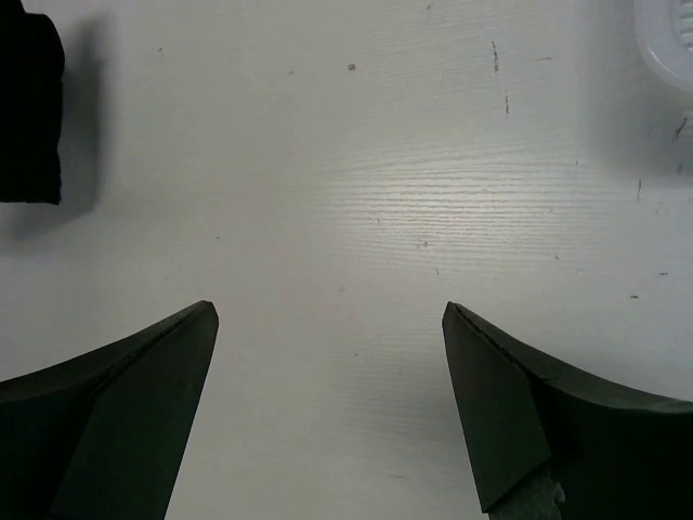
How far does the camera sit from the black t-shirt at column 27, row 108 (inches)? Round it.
15
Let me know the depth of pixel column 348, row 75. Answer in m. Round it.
0.34
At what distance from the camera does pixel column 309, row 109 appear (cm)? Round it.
36
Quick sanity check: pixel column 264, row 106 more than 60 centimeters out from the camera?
No
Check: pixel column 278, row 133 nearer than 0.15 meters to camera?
No
